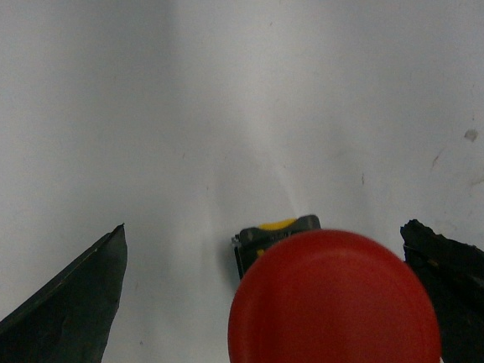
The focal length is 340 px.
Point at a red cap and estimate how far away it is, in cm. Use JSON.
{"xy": [328, 296], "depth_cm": 6.3}
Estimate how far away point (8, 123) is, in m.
0.139
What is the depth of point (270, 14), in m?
0.148
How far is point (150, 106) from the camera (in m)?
0.140
